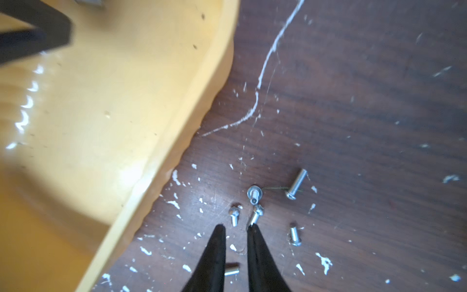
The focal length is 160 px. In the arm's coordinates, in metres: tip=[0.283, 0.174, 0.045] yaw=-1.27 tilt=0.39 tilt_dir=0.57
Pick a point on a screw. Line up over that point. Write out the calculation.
Screw: pixel (289, 193)
Going straight down, the gripper lands at: (239, 204)
Gap right in the picture: about 0.039 m
Gap up in the picture: about 0.013 m
Picture right, in the arm's axes = (cos(yaw), sin(yaw)) = (cos(-1.27), sin(-1.27)) = (0.296, -0.955)
Picture up, in the arm's axes = (-sin(yaw), cos(yaw)) = (0.955, 0.296)
Move = gap right * picture right + gap up * picture up = 0.039 * (0.296, -0.955) + 0.013 * (0.955, 0.296) = (0.024, -0.033) m
Target = tip + move = (0.283, 0.174) + (0.024, -0.033) = (0.307, 0.141) m
Distance to move = sqrt(0.024^2 + (-0.033)^2) = 0.041 m
Lined up to begin with (within 0.02 m)? 0.041 >= 0.02, so no
